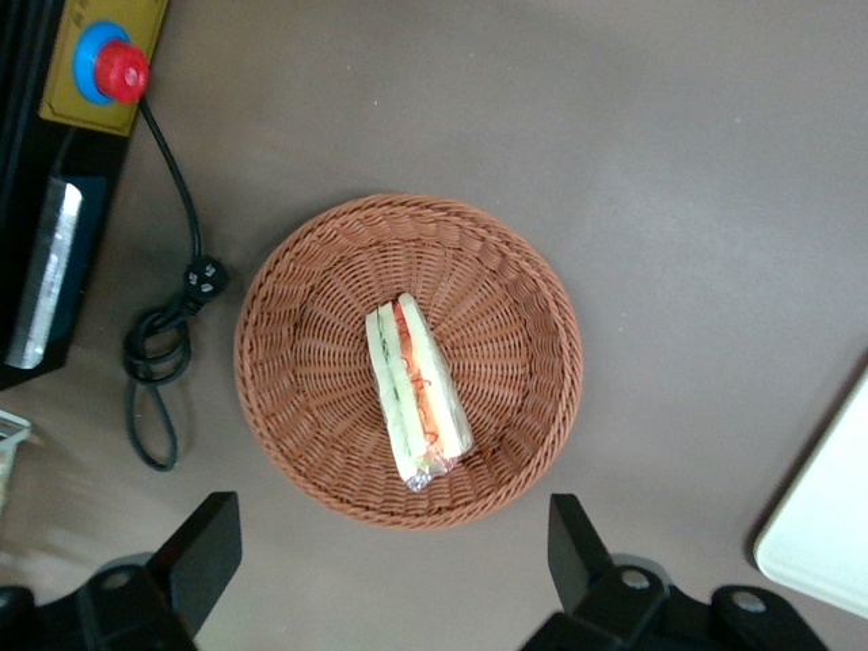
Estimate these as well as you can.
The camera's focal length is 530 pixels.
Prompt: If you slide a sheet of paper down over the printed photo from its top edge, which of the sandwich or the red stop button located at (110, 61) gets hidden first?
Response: The red stop button

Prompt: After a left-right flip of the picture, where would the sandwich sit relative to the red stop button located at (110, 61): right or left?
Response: Left

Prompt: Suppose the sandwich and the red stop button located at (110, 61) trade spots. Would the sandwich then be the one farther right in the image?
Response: No

